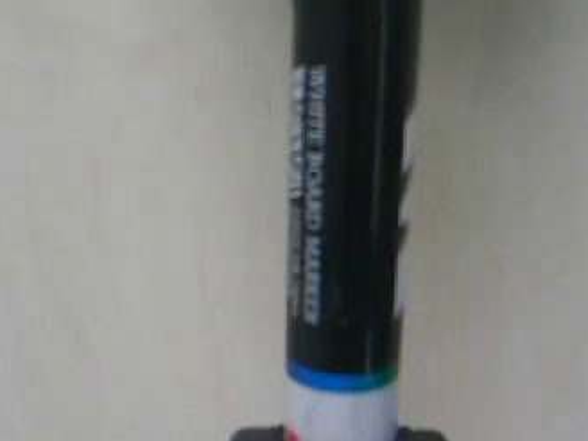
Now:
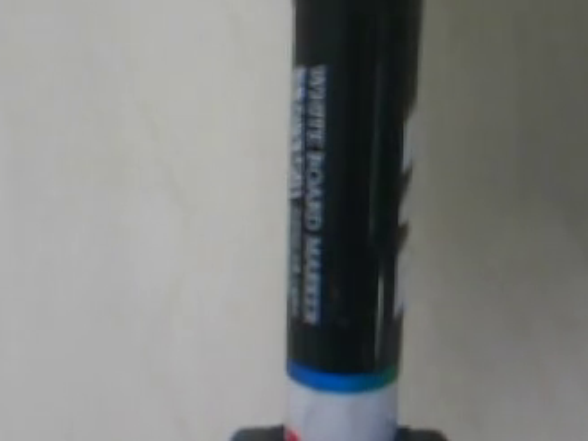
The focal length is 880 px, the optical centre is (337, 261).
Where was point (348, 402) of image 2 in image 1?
moved
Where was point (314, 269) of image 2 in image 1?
moved
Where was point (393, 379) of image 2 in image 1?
moved
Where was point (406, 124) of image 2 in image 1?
moved
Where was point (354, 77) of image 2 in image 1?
moved
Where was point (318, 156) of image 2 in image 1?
moved
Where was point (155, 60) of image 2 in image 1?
out of view
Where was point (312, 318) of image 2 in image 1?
moved
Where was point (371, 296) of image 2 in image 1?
moved
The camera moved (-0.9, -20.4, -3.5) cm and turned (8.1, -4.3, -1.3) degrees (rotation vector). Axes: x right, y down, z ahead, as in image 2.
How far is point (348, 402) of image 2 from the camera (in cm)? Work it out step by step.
Match in image 1: it moved, so can't triangulate
Estimated depth ~ 9.8 cm
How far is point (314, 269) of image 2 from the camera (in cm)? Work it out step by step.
Match in image 1: it moved, so can't triangulate
Estimated depth ~ 9.5 cm
